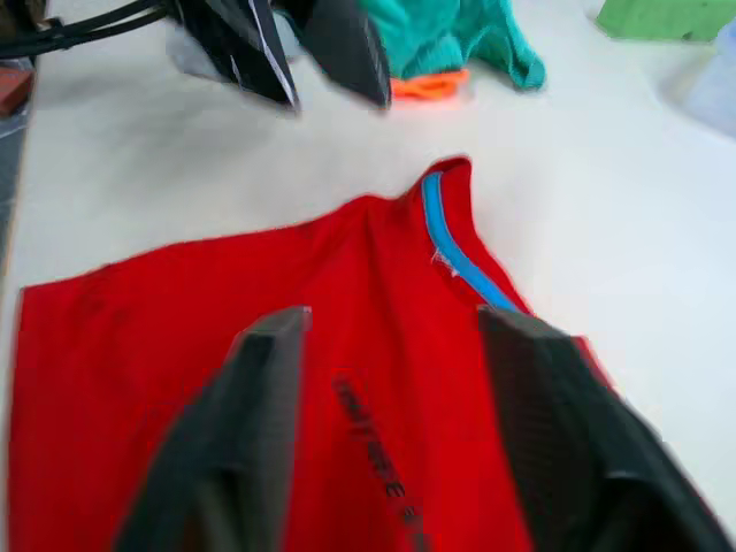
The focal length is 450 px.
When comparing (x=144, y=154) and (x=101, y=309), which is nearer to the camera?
(x=101, y=309)

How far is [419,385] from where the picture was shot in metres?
0.16

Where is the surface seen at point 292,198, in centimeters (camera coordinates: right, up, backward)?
(-4.0, 4.0, -23.9)

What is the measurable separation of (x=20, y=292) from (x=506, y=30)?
369mm

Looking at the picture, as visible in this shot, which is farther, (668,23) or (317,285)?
(668,23)

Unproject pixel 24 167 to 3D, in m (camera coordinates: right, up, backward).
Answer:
(-0.191, 0.059, -0.246)

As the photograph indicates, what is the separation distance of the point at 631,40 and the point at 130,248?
497mm

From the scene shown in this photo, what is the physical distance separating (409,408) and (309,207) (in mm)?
122

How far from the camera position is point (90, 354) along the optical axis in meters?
0.17

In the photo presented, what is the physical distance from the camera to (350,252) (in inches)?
8.42

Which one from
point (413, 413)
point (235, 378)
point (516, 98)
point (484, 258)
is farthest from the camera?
point (516, 98)

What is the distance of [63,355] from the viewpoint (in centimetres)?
16.8

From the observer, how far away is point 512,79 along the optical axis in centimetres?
35.4

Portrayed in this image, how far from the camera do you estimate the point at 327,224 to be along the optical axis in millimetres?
227

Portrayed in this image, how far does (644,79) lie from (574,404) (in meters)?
0.43

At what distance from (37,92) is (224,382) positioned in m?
0.33

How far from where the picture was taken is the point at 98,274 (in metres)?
0.19

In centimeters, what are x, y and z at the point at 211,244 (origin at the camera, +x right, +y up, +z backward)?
(-7.5, 1.4, -21.4)

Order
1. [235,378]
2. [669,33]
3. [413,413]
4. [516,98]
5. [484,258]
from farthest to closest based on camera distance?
[669,33], [516,98], [484,258], [413,413], [235,378]

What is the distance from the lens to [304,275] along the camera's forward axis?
0.670ft

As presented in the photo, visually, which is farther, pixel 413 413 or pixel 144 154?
pixel 144 154

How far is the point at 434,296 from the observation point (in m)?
0.20

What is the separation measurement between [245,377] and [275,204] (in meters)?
0.18
